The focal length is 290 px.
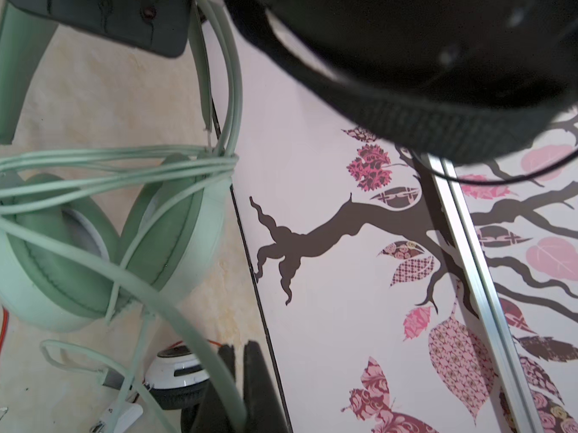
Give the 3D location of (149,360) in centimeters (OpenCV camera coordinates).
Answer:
(-20.3, 19.5, 40.1)

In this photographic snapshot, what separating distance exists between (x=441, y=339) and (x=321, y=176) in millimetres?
357

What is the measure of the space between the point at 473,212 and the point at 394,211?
0.118 metres

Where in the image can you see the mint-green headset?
(89,257)

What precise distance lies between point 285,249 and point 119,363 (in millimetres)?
410

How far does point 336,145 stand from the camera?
620 millimetres

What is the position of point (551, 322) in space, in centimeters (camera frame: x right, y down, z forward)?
(38.7, 14.7, 52.8)

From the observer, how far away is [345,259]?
64.6cm

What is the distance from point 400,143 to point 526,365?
635 millimetres

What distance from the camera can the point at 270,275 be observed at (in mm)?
712

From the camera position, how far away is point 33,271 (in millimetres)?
135

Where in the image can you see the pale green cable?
[116,175]

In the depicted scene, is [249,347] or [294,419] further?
[294,419]

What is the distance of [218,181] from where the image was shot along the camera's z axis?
0.174 m

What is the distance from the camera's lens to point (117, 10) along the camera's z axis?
0.319ft

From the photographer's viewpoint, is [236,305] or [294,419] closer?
[236,305]

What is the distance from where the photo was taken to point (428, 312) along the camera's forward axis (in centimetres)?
59.8

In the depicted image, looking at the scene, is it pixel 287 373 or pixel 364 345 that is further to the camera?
pixel 287 373

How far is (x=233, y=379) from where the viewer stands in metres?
0.077
